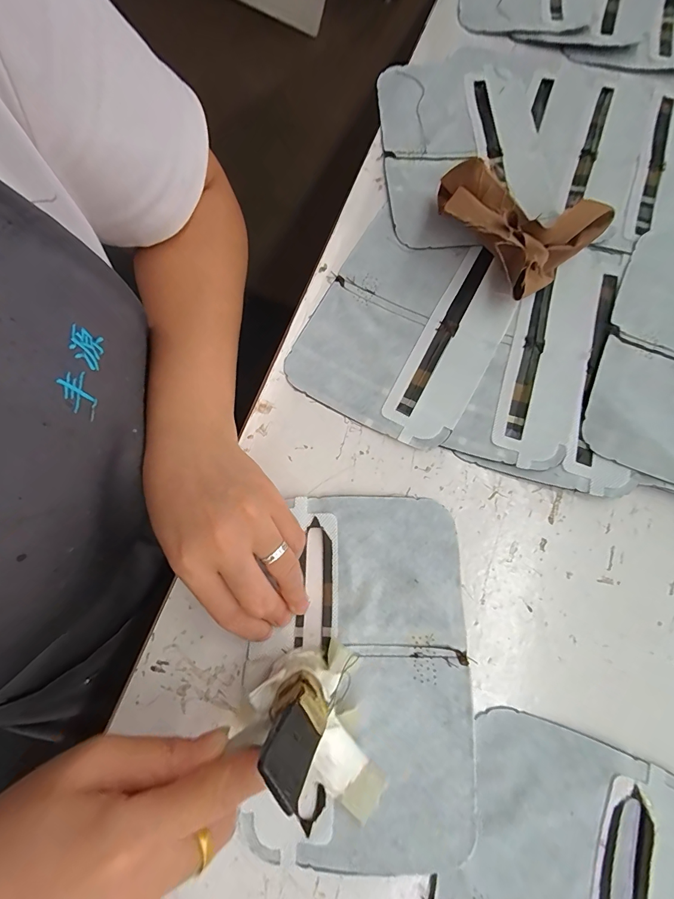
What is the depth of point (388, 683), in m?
0.226
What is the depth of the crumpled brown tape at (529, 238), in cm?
28.4
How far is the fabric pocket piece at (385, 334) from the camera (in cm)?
28.0
